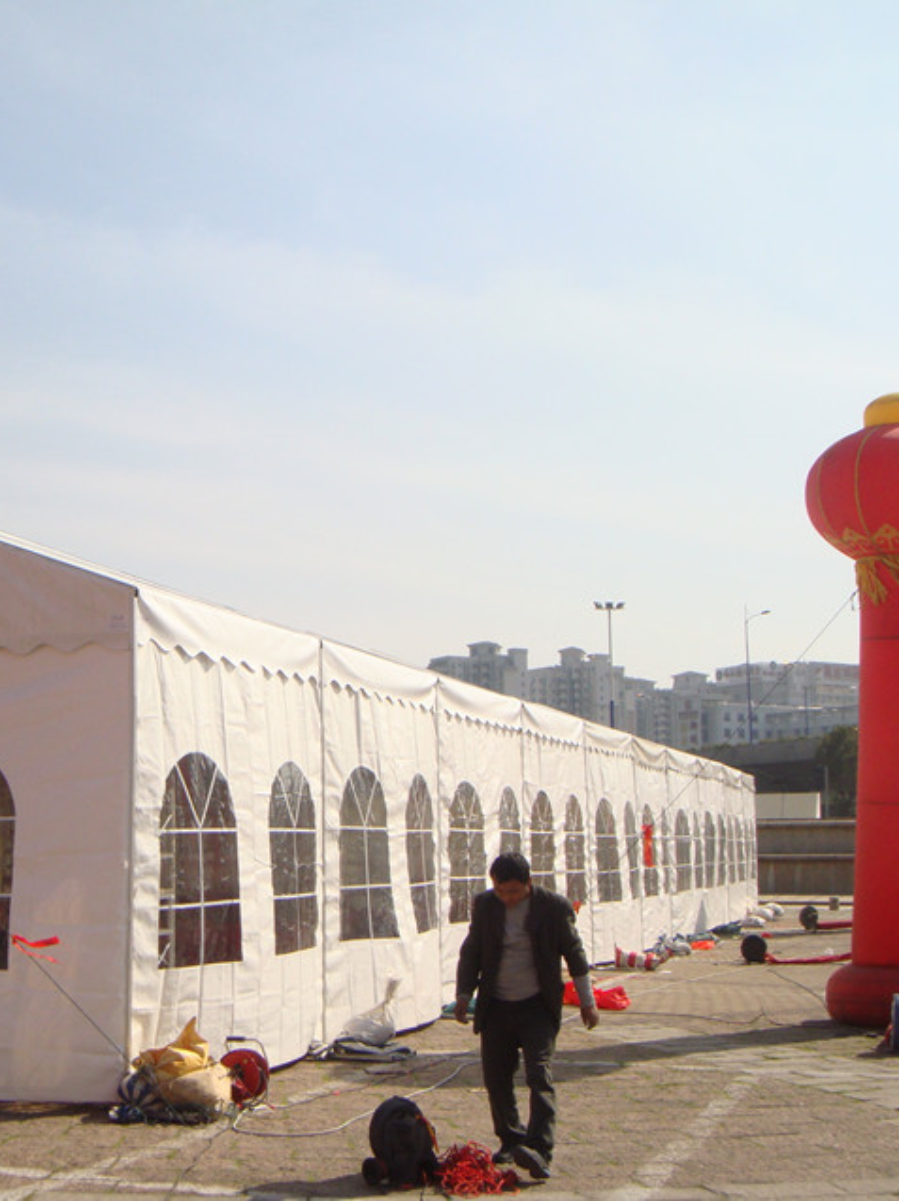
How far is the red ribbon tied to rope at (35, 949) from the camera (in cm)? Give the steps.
Endpoints: (10, 942), (60, 944)
Real size ≈ 26.6 cm
Apparent size = √((60 - 10)² + (944 - 942)²) = 50 px
Focal length ≈ 1290 px
Depth = focal length · real size / apparent size = 1290 · 26.6 / 50 = 686.3 cm
